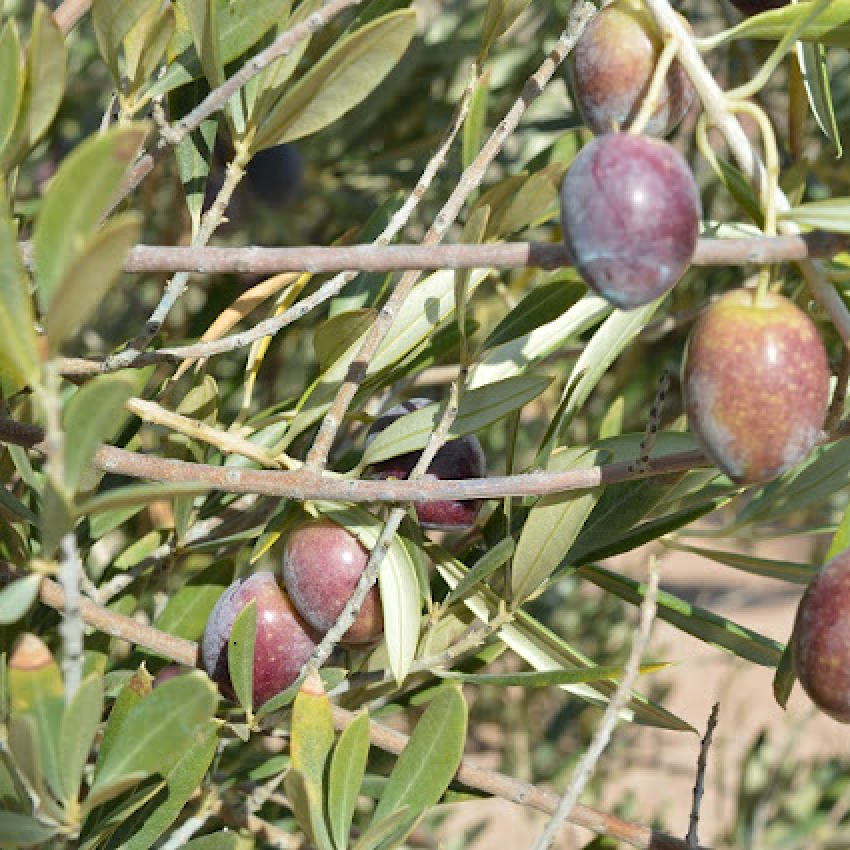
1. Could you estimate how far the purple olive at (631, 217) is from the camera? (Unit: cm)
27.6 centimetres
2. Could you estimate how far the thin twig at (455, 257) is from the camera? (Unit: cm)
28.0 centimetres
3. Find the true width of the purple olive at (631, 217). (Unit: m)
0.018 metres
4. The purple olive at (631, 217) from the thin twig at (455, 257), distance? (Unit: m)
0.024 metres
